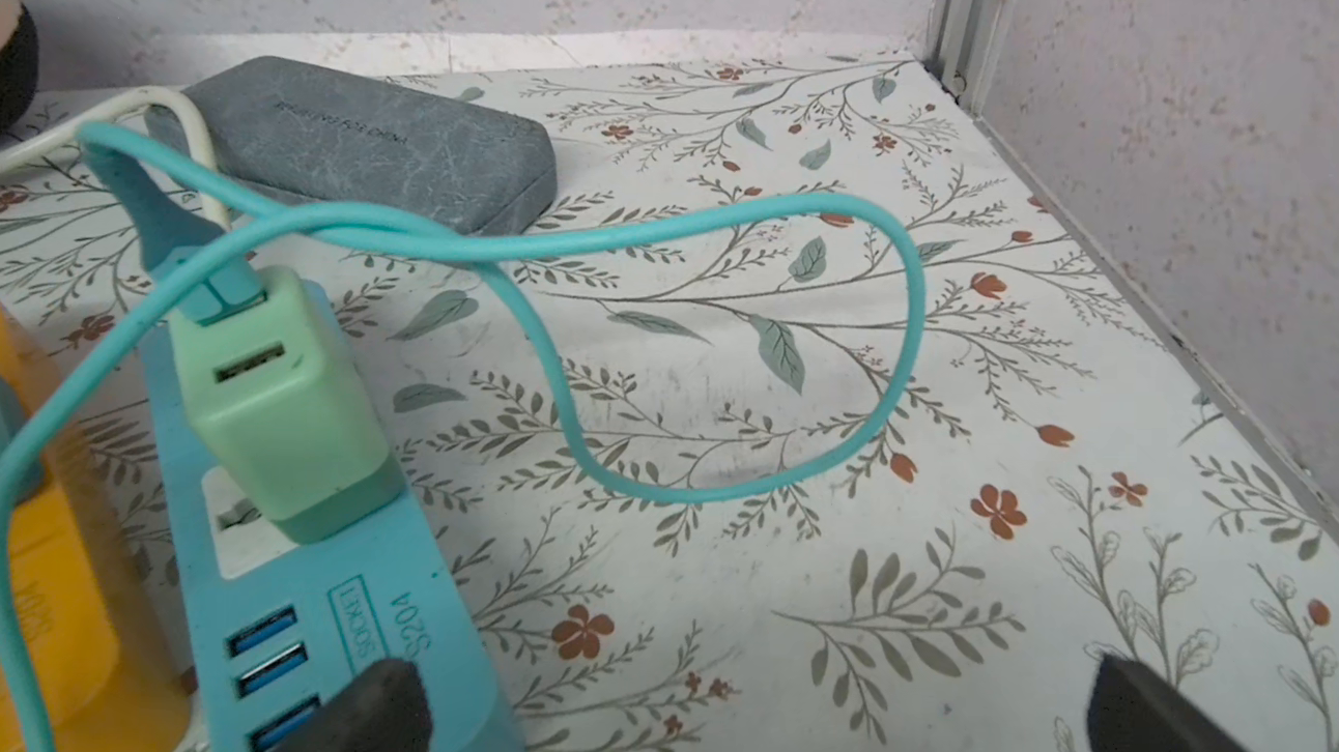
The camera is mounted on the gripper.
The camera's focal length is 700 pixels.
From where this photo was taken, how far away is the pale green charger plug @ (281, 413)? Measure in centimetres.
14 centimetres
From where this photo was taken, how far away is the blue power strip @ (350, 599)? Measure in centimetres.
16 centimetres
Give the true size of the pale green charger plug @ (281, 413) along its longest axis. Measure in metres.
0.05 metres
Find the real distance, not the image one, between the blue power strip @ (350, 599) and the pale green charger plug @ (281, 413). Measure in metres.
0.05 metres
